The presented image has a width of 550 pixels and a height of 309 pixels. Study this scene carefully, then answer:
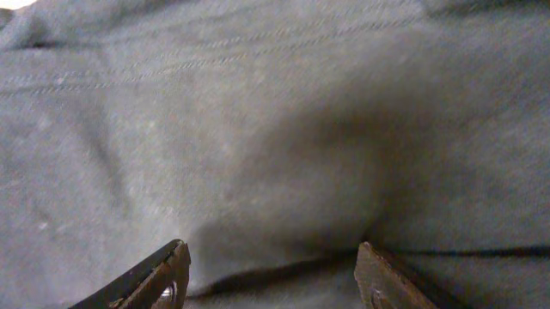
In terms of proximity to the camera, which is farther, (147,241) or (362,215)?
(147,241)

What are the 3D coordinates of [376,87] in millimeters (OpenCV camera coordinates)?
(37, -23, 98)

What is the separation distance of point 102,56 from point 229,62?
6.7 cm

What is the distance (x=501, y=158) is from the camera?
3.45 inches

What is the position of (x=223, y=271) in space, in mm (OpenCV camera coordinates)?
(-21, 50, 116)

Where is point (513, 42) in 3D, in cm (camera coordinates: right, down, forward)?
(7.5, -3.5, 8.6)

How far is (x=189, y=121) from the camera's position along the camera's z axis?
12.0cm

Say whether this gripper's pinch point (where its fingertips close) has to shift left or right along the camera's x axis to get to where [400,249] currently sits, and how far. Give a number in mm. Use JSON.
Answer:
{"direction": "right", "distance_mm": 45}

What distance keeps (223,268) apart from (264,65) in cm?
8.5

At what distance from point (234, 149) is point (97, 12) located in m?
0.10

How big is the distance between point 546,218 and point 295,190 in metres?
0.08

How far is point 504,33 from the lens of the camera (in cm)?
8.7

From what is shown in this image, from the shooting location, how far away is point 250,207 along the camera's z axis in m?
0.11

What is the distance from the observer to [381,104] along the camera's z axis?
97 mm

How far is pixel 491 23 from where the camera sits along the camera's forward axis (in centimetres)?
8.7

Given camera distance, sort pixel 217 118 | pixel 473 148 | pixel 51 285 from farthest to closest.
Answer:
pixel 51 285
pixel 217 118
pixel 473 148

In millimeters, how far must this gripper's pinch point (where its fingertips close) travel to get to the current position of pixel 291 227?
16

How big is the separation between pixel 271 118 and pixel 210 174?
35 mm

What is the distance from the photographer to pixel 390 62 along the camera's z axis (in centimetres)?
9.6

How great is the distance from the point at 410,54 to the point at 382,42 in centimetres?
1.0

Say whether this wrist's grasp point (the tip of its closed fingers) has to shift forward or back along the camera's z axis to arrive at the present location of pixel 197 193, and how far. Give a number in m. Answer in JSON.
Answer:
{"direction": "forward", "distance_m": 0.024}

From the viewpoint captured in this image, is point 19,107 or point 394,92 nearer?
point 394,92

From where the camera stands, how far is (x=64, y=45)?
13.9 cm

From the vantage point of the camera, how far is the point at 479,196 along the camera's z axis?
89mm

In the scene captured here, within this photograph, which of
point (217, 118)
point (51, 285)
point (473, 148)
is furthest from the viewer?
point (51, 285)

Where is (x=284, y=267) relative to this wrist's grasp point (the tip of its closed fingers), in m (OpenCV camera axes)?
(0.005, 0.010, 0.014)

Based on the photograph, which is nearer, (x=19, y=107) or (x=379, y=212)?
(x=379, y=212)
